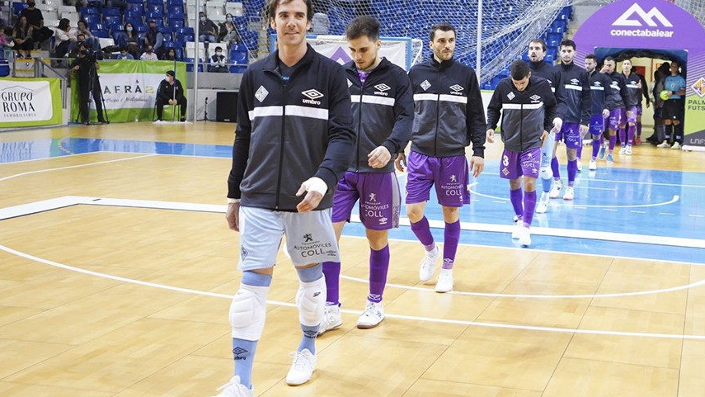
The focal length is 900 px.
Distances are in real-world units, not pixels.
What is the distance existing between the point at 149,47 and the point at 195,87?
1752 mm

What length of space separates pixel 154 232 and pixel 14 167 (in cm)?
592

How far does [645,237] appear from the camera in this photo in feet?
32.2

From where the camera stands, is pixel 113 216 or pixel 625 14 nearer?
pixel 113 216

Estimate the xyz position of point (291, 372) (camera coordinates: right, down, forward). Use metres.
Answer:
(-0.33, 0.94, 4.84)

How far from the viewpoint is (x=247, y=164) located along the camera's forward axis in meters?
4.56

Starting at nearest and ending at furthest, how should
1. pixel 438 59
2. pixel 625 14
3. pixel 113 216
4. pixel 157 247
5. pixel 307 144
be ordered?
pixel 307 144 < pixel 438 59 < pixel 157 247 < pixel 113 216 < pixel 625 14

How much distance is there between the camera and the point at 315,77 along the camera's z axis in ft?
14.7

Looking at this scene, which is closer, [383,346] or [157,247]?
[383,346]

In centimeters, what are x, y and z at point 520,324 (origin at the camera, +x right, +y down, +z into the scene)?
(115, 86, 617)

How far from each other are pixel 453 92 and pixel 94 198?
5.93 m

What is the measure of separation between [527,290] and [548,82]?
324cm

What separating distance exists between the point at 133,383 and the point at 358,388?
118cm

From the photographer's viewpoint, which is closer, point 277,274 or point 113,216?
point 277,274

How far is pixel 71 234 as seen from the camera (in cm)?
901

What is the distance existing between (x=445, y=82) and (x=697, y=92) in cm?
1614

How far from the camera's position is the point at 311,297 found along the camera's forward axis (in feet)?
15.5

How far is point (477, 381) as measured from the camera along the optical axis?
493 cm

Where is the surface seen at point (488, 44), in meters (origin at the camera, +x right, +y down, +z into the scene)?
(3.49, -3.96, 23.16)

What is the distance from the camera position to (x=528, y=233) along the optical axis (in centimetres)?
918

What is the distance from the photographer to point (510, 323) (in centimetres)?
619

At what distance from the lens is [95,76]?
23007 mm

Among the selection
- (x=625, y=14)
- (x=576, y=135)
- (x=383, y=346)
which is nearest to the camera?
(x=383, y=346)
